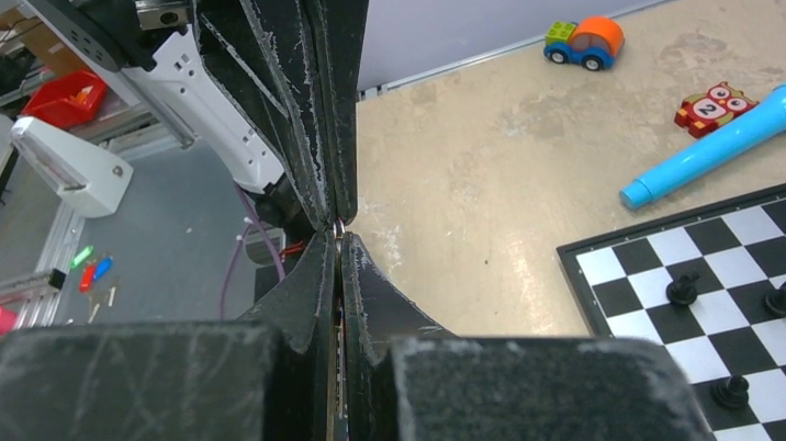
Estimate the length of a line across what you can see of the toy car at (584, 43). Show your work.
Real span ≈ 6.3 cm
Edges: (584, 20), (584, 67)
Span in the image = 67 - 20 = 47 px
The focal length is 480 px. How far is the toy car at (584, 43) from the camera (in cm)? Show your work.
Depth = focal length · real span / span in the image = 480 · 6.3 / 47 = 64.3 cm
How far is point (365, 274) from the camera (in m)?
0.106
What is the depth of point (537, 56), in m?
0.714
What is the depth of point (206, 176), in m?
0.823
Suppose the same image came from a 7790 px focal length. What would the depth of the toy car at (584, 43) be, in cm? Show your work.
Depth = focal length · real span / span in the image = 7790 · 6.3 / 47 = 1044.2 cm
